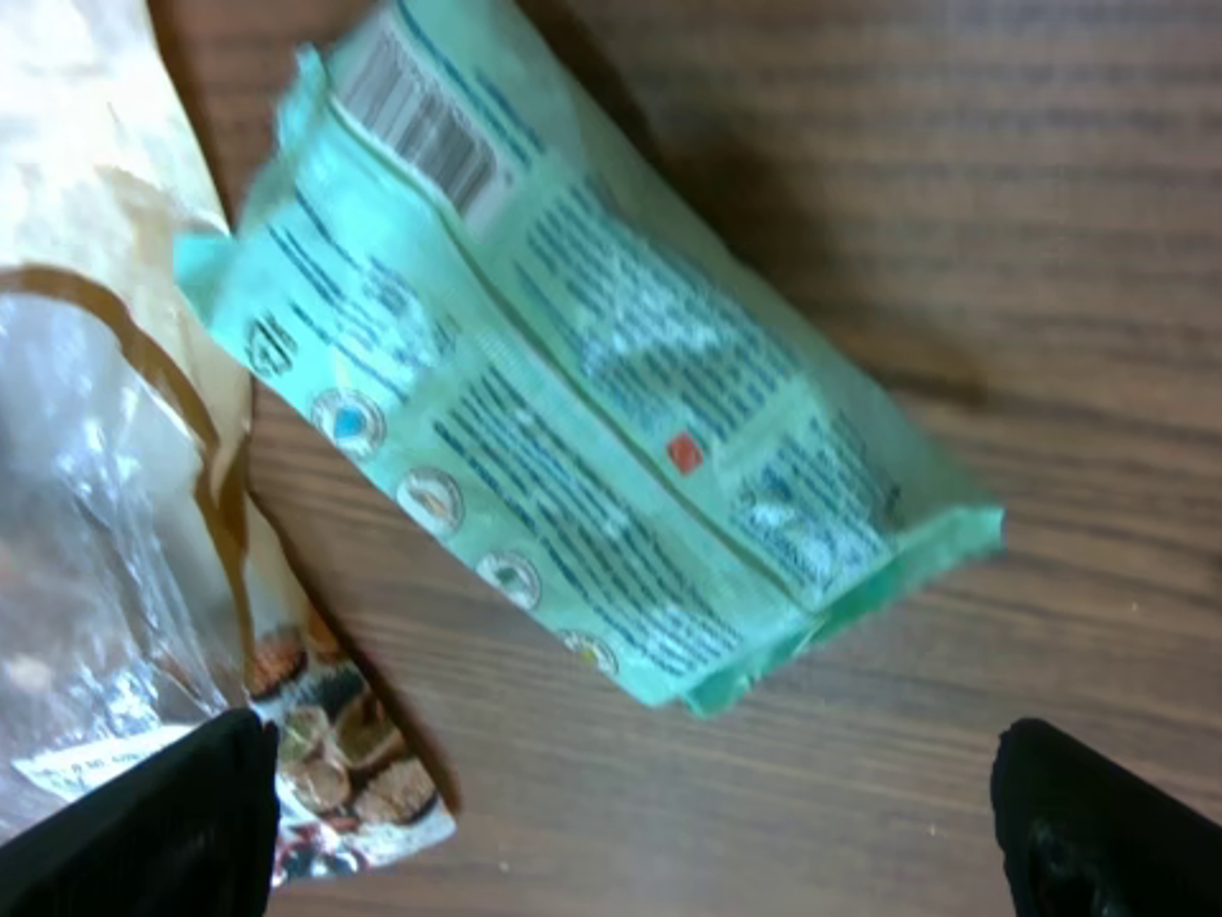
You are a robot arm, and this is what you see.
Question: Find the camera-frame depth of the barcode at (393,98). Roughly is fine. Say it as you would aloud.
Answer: eleven centimetres

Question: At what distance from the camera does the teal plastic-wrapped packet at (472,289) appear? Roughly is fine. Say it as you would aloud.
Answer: twelve centimetres

